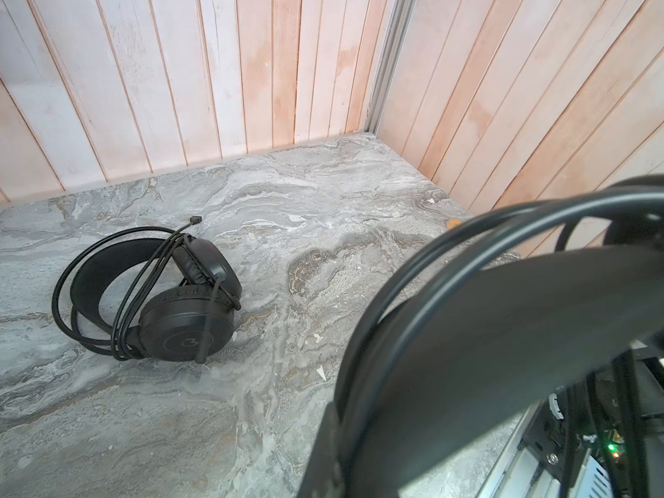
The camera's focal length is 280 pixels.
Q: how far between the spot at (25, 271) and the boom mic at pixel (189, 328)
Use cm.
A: They're about 29.1 cm apart.
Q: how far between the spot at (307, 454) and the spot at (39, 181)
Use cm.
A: They're about 60.8 cm apart.
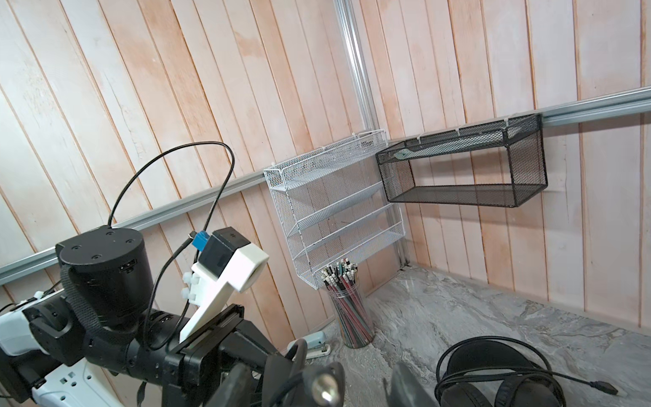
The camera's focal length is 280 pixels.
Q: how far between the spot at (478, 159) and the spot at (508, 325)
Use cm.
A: They're about 35.5 cm apart.
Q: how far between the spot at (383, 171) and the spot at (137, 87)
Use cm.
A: They're about 60.7 cm apart.
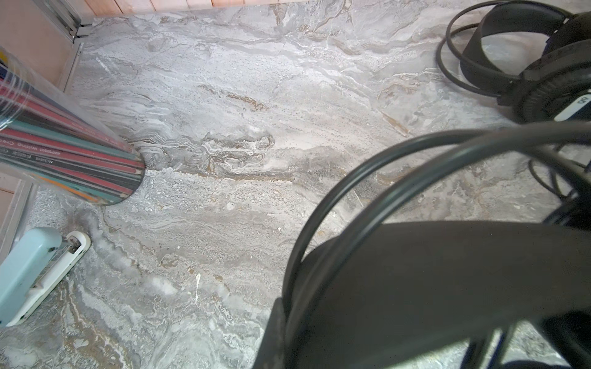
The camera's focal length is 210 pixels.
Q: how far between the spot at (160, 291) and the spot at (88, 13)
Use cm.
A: They're about 54.6 cm apart.
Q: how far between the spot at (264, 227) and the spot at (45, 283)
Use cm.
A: They're about 25.3 cm apart.
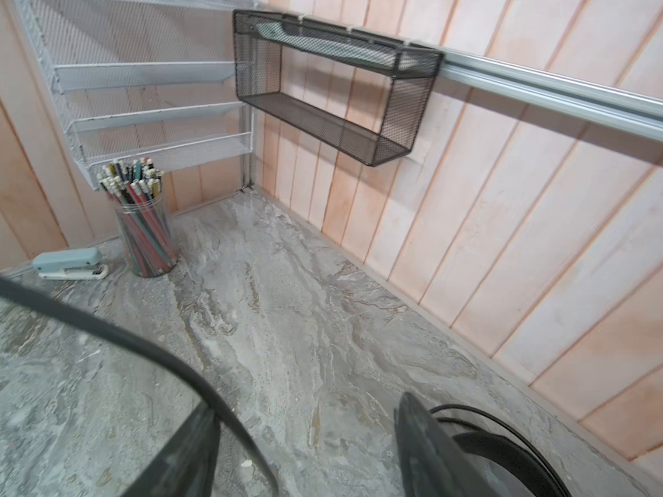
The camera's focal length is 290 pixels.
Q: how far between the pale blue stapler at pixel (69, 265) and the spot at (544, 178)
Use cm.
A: They're about 74.2 cm apart.
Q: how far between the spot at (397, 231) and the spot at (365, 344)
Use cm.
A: They're about 22.0 cm apart.
